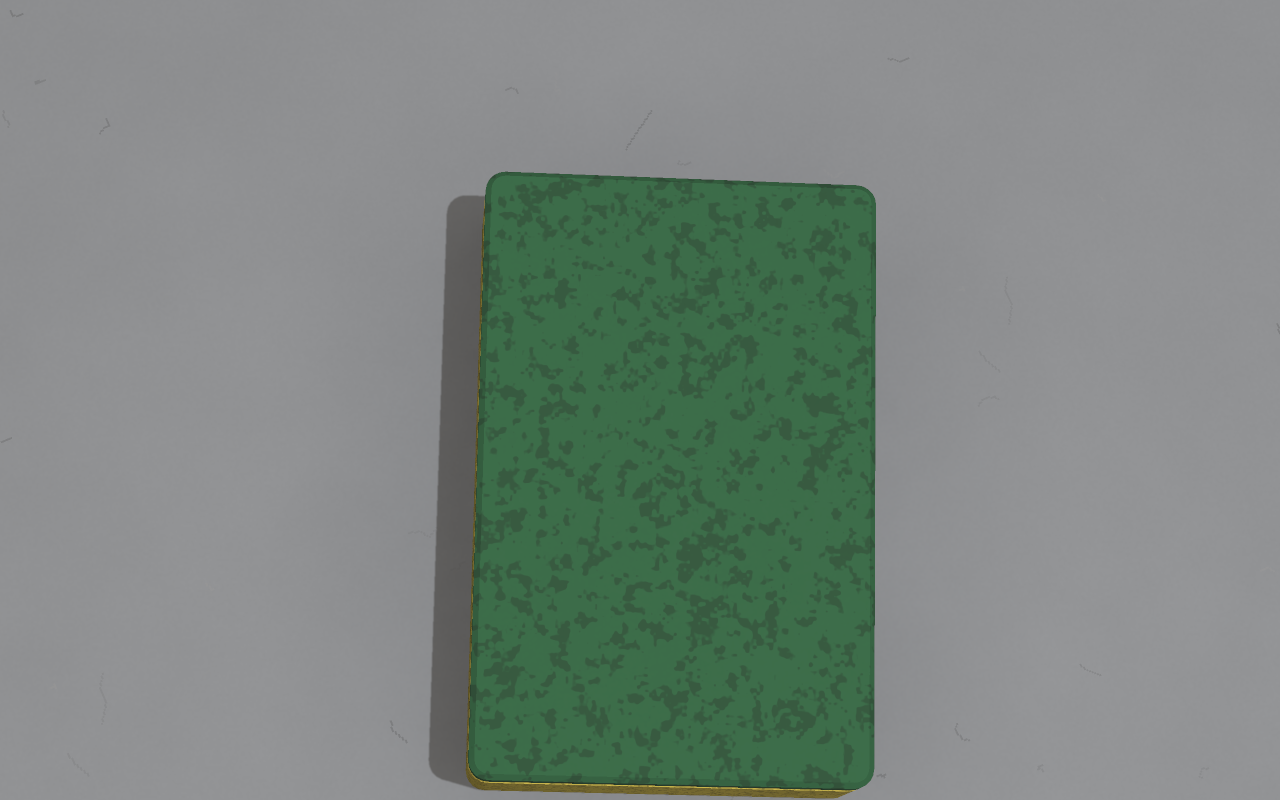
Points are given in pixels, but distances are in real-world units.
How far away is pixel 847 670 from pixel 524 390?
0.244ft

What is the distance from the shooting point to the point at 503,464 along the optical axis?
0.506 meters

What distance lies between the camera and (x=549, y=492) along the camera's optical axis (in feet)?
1.658

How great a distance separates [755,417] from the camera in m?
0.511

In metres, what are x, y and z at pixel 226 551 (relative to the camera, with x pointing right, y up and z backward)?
(-0.075, -0.028, -0.530)

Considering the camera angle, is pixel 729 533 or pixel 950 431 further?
pixel 950 431

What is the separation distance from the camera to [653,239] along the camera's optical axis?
516 millimetres

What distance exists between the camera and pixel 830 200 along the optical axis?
52.0 centimetres

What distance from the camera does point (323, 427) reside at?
1.758ft

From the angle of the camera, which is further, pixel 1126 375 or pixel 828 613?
pixel 1126 375

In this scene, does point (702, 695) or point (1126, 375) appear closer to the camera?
point (702, 695)

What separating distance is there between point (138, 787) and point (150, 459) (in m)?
0.060

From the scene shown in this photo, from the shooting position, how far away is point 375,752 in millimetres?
525

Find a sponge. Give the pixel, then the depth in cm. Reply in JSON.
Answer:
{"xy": [674, 488], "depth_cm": 50.7}

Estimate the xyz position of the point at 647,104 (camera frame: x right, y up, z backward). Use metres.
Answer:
(0.001, 0.056, -0.552)

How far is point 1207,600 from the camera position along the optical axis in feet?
1.778

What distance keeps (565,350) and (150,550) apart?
8.6 centimetres
